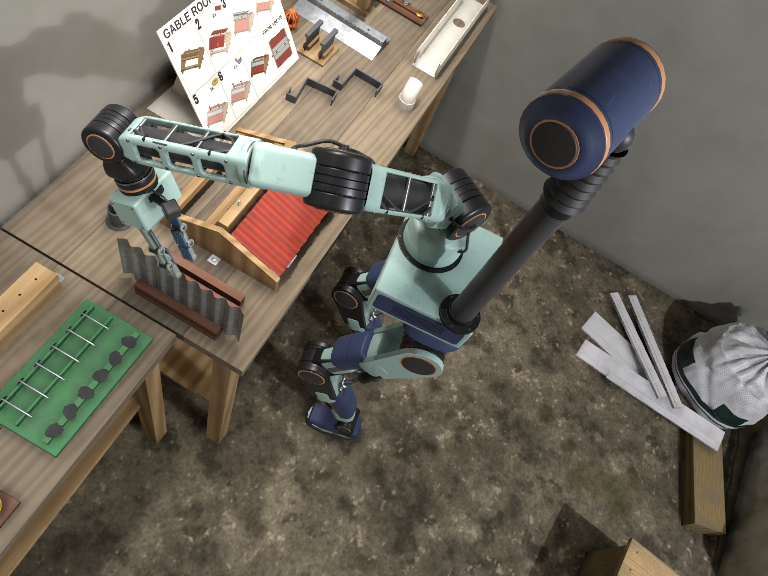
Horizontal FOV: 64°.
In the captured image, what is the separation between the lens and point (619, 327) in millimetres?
2634

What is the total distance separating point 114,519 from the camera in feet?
5.875

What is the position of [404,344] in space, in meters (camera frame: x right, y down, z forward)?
(0.048, 0.131, 1.424)

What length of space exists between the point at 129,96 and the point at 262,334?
67.6 cm

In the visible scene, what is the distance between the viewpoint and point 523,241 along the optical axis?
0.983 meters

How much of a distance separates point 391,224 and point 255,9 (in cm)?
114.9

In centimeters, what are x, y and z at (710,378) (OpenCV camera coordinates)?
(127.9, 35.4, 240.7)

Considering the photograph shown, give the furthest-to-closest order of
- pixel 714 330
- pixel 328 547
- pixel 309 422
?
pixel 714 330 > pixel 309 422 > pixel 328 547

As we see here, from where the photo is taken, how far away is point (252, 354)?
1318mm

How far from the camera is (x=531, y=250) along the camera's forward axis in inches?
39.15

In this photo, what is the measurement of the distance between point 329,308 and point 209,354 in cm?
100.8

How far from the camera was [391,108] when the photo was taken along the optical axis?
69.72 inches

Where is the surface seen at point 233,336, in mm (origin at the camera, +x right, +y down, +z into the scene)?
(-325, 105, 1325)

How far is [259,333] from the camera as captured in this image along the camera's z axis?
52.92 inches

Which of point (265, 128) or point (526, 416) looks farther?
point (526, 416)

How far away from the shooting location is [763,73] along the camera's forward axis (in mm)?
1925

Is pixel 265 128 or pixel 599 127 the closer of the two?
pixel 599 127

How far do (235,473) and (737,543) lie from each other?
5.911ft

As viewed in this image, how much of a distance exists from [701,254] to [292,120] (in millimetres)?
1830

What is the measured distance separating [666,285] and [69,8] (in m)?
2.516

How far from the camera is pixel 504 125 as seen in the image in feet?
8.233

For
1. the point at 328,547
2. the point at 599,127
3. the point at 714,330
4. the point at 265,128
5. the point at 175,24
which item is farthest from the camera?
the point at 714,330
